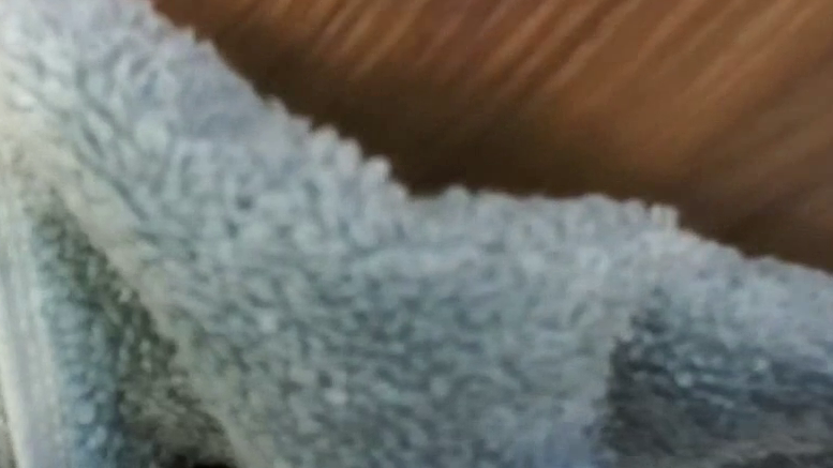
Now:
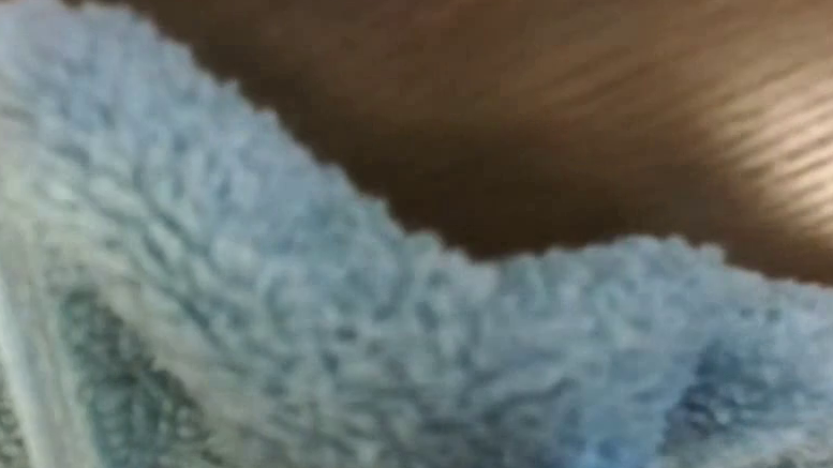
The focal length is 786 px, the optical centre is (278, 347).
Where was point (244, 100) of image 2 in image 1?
moved
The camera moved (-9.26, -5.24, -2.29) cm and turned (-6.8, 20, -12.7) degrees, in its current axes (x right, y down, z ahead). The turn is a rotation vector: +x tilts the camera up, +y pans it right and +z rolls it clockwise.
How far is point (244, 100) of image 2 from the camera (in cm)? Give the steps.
In image 1: it moved, so can't triangulate
Depth ~ 9.3 cm
